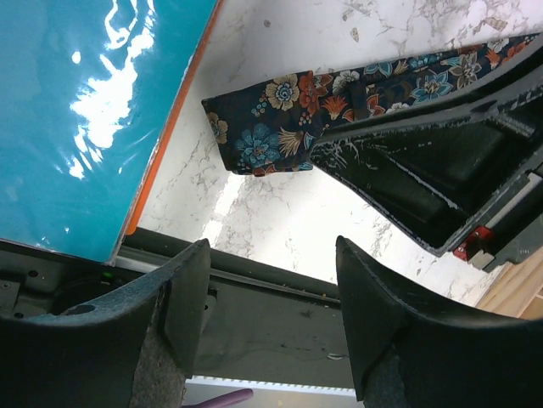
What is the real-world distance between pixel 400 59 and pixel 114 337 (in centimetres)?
30.5

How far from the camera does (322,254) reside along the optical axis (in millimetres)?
350

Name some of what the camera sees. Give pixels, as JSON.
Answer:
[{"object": "tie", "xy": [280, 115]}]

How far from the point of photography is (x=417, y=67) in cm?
29.3

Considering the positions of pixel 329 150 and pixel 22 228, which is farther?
pixel 22 228

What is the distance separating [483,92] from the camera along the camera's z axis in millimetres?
149

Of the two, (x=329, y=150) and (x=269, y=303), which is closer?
(x=329, y=150)

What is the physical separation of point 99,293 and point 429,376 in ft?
0.83

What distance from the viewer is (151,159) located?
0.722 ft

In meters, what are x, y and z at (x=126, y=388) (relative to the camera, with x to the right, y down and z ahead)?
(-0.031, 0.038, 0.068)

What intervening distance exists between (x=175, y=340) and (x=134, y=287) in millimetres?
20

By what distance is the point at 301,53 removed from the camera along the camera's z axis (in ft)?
0.86

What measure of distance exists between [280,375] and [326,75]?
334 millimetres

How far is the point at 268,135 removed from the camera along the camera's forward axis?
0.22 meters

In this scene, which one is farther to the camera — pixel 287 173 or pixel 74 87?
pixel 287 173

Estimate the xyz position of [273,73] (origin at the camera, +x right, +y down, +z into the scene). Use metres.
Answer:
(-0.002, -0.103, 0.260)

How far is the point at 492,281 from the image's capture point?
1.540 feet

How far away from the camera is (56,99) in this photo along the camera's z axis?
190 mm
